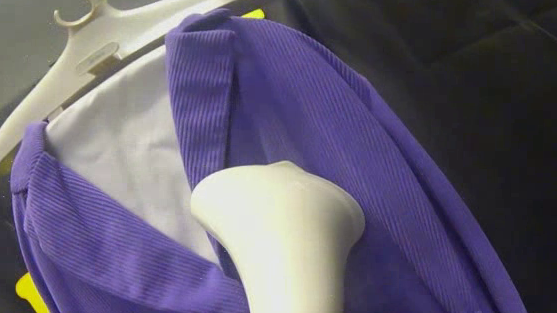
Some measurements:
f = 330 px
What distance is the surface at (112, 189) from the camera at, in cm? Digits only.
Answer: 22
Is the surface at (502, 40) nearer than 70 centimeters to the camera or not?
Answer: Yes
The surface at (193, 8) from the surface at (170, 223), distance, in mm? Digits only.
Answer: 211
